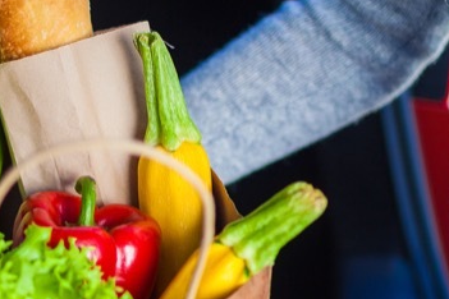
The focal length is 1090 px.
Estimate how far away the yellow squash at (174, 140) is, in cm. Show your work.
Edge pixels: (152, 31), (157, 298)
Physical span ≈ 17.2 cm
Span in pixels = sqrt((157 - 152)^2 + (298 - 31)^2) = 267 px
Depth = focal length * physical span / span in pixels = 1090 * 17.2 / 267 = 70.2 cm
